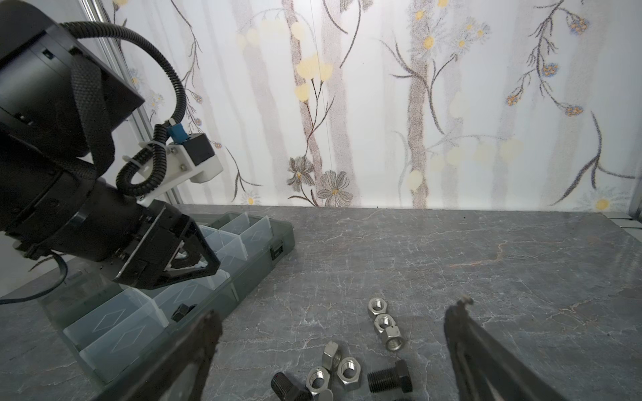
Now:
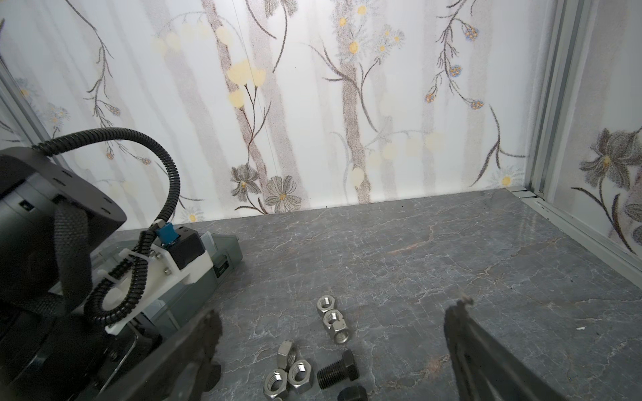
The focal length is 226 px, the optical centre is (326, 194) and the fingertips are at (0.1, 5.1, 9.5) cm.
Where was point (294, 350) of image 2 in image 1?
[340, 352]
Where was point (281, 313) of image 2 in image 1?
[330, 306]
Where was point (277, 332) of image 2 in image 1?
[327, 324]
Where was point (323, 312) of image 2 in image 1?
[374, 314]
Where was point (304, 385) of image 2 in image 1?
[353, 384]
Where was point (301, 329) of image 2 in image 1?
[350, 326]
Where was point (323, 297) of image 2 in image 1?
[375, 299]
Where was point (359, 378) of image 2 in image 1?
[412, 392]
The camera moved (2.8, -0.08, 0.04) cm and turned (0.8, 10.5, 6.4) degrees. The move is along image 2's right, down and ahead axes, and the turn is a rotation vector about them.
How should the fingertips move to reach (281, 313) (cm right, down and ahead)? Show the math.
In image 1: (330, 306)
Lens distortion: small
With the camera's turn undone = (330, 306) rotated by (-0.8, -10.5, -6.4) degrees = (301, 312)
Disparity in x = 301 − 281 = 20 px
Pixels from centre = 301 − 326 = -25 px
Depth = (focal length × move right − pixels from centre × move ahead) ÷ disparity = (226 × 2.8 − (-25) × 0.04) ÷ 20 = (632.8 − (-1)) ÷ 20 = 633.8 ÷ 20 = 31.7 cm
Right of the camera ≈ -6.4 cm
Down from the camera ≈ 15.6 cm
From the fingertips = (right, down, depth) − fingertips = (-6.4, 15.6, 31.7) − (0.1, 5.1, 9.5) = (-6.5, 10.5, 22.2) cm
Would closing now pinch that exact spot? no
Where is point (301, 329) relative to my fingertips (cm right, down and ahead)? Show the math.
In image 1: (350, 326)
Lens distortion: small
With the camera's turn undone = (350, 326) rotated by (-0.8, -10.5, -6.4) degrees = (323, 328)
Disparity in x = 323 − 301 = 22 px
Pixels from centre = 323 − 326 = -3 px
Depth = (focal length × move right − pixels from centre × move ahead) ÷ disparity = (226 × 2.8 − (-3) × 0.04) ÷ 22 = (632.8 − (-0.12)) ÷ 22 = 632.92 ÷ 22 = 28.8 cm
Right of the camera ≈ -3.2 cm
Down from the camera ≈ 16.0 cm
From the fingertips = (right, down, depth) − fingertips = (-3.2, 16.0, 28.8) − (0.1, 5.1, 9.5) = (-3.3, 10.9, 19.3) cm
Would closing now pinch that exact spot? no
